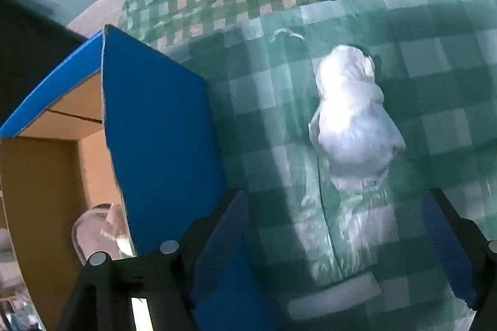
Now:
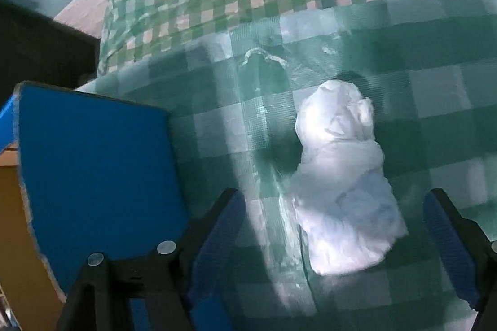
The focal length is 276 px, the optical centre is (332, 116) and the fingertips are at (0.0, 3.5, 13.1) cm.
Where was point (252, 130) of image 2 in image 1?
[279, 89]
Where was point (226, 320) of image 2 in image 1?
[247, 274]
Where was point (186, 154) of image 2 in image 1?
[221, 113]
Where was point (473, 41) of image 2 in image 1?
[452, 20]
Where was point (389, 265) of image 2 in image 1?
[396, 201]
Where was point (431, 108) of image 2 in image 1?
[419, 69]
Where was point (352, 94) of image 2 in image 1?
[358, 55]
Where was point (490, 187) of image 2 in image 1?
[475, 135]
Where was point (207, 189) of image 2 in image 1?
[238, 141]
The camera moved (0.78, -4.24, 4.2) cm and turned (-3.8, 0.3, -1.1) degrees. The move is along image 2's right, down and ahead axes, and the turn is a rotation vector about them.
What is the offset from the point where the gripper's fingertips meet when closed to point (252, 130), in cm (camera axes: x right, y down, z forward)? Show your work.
In image 1: (279, 89)
Lens distortion: small
Without the rotation = (279, 89) rotated by (3.8, -0.3, 1.1) degrees = (278, 69)
Disparity in y = 69 - 130 = -61 px
Pixels from centre = 69 - 116 = -47 px
Depth = (focal length · move down - pixels from centre · move ahead) / disparity = (276 · (-4.24) - (-47) · 4.2) / (-61) = (-1170.24 - (-197.4)) / (-61) = -972.84 / (-61) = 15.9 cm
Right of the camera ≈ -4.8 cm
Down from the camera ≈ 0.8 cm
From the fingertips = (right, down, depth) - fingertips = (-4.8, 0.8, 15.9) - (0.0, 3.5, 13.1) = (-4.8, -2.7, 2.8) cm
Would the fingertips close on that exact spot? no
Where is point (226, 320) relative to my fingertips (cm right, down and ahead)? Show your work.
In image 1: (247, 274)
Lens distortion: too large to triangulate
Estimated depth ≈ 14.1 cm
Right of the camera ≈ -7.4 cm
Down from the camera ≈ 14.2 cm
From the fingertips = (right, down, depth) - fingertips = (-7.4, 14.2, 14.1) - (0.0, 3.5, 13.1) = (-7.4, 10.7, 1.0) cm
Would the fingertips close on that exact spot? no
